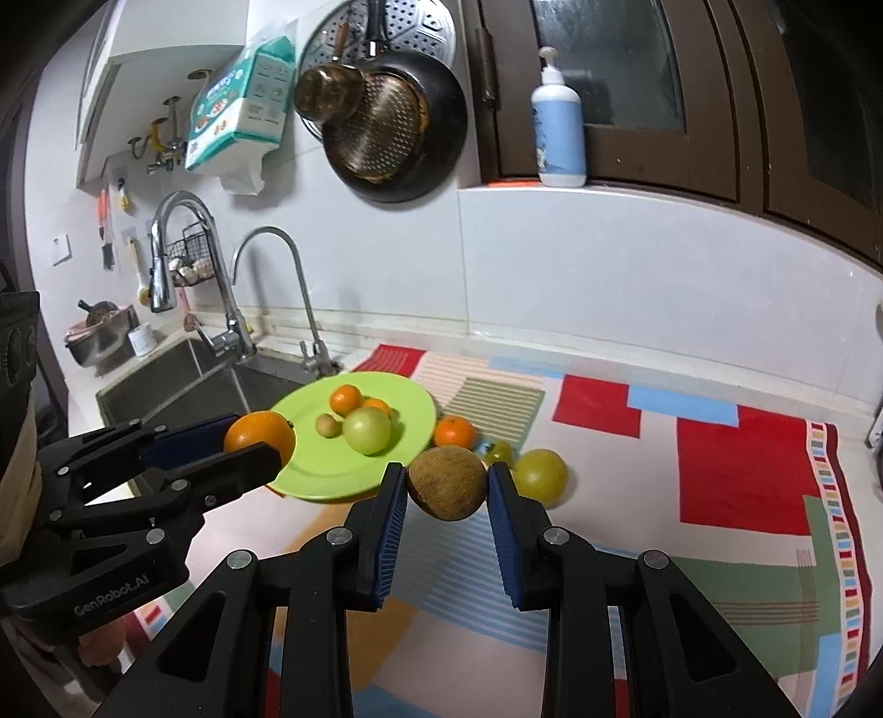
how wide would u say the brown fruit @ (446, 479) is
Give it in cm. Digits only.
2.7
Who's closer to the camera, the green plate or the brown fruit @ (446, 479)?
brown fruit
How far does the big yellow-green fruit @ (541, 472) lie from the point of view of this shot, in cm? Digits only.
25.7
